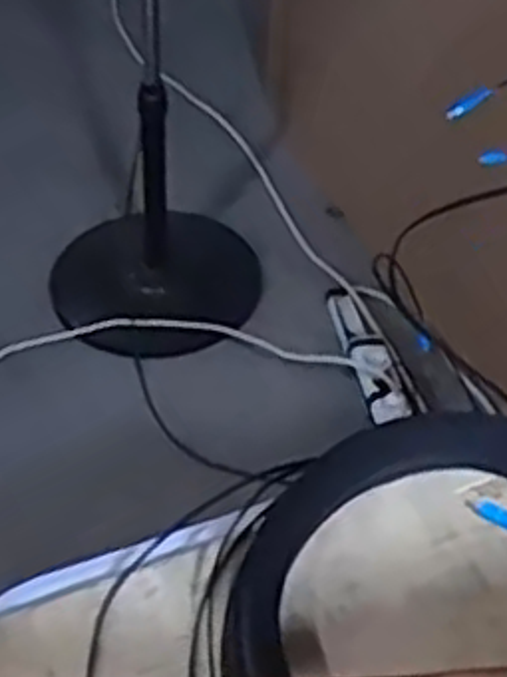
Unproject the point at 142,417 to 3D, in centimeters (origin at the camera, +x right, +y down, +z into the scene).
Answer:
(-17.6, 12.2, 187.6)

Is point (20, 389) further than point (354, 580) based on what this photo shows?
Yes

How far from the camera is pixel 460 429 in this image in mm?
771

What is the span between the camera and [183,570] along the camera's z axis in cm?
74.1

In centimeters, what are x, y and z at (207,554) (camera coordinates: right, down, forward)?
(-2.7, 13.5, 74.3)

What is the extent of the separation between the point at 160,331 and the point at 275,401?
0.258 m

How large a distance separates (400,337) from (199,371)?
377 mm

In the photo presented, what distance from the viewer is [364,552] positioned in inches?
29.36

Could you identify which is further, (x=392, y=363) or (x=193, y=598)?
(x=392, y=363)

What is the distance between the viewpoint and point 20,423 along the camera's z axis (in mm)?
1871

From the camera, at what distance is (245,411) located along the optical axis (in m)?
1.853

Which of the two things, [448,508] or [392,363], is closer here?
[448,508]

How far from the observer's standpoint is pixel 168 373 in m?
1.924

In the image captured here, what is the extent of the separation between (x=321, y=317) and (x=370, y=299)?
256 mm

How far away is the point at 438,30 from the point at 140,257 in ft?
2.216

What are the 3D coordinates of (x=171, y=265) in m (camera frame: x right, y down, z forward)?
(-0.145, -0.133, 2.052)

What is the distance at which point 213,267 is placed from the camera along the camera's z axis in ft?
6.669

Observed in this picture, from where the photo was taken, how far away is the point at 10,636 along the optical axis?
2.329 feet

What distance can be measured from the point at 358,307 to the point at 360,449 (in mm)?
1338

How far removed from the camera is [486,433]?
2.528 feet

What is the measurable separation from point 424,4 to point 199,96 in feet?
1.805
